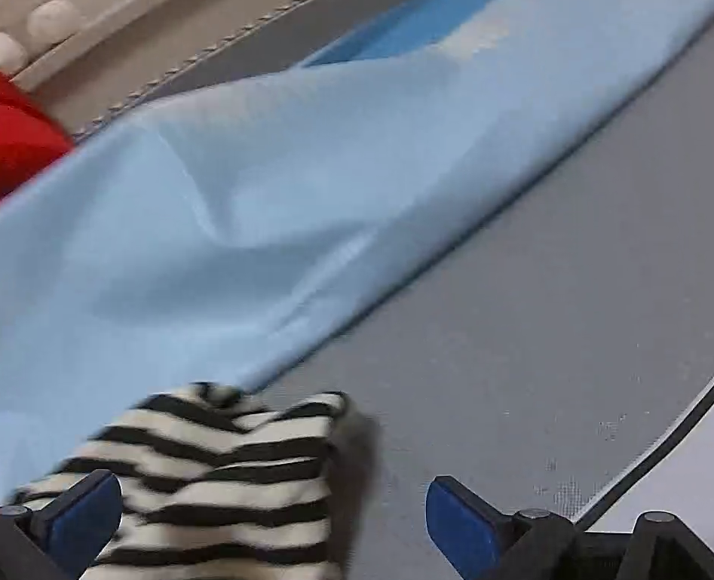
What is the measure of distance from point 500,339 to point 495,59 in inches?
9.41

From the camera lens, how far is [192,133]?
29.7 cm

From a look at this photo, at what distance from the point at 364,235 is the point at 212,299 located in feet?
0.278

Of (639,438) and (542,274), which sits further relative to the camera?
(542,274)

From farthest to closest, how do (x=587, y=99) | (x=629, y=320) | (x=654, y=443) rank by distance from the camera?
(x=587, y=99) > (x=629, y=320) > (x=654, y=443)

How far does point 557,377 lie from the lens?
0.677 ft

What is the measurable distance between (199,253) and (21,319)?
0.368 feet

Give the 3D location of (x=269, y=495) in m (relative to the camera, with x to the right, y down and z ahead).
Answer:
(-0.027, 0.066, 0.172)

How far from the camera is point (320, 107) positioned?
1.070 feet

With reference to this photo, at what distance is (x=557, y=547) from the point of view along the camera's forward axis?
8.1 centimetres

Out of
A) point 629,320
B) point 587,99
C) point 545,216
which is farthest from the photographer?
point 587,99

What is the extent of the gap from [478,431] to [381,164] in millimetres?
158

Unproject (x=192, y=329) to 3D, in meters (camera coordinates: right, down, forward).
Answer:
(-0.085, 0.020, 0.285)

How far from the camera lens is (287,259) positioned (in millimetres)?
287

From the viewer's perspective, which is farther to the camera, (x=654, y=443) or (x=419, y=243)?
(x=419, y=243)

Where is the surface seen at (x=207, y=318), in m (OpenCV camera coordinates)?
(-0.077, 0.014, 0.286)

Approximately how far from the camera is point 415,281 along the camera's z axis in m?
0.275

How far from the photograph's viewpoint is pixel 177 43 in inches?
29.84

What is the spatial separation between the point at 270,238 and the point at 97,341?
0.109 m

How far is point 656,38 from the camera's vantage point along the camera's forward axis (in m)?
0.352

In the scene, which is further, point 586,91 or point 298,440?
point 586,91

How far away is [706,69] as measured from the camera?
1.057 feet

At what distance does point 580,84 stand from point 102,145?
0.294m
